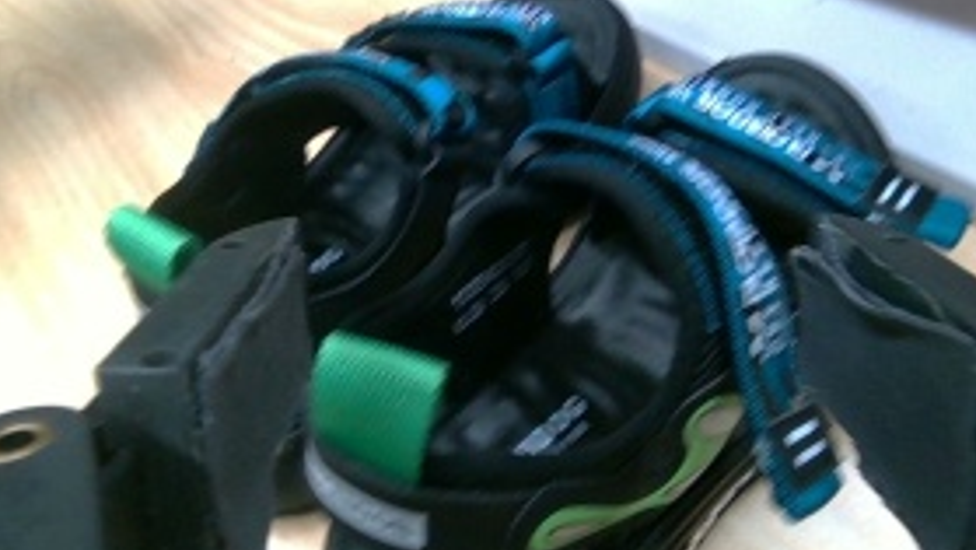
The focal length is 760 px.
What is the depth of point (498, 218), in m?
0.172
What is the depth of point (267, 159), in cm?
20.9
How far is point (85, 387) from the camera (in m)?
0.232
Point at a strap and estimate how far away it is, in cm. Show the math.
Location: (704, 106)
Edge pixels: (659, 95), (966, 223)
Apparent size = √((966 - 659)² + (223 - 95)²) = 333 px
Actual size ≈ 7.4 cm
Depth = focal length · actual size / apparent size = 760 · 7.4 / 333 = 16.9 cm
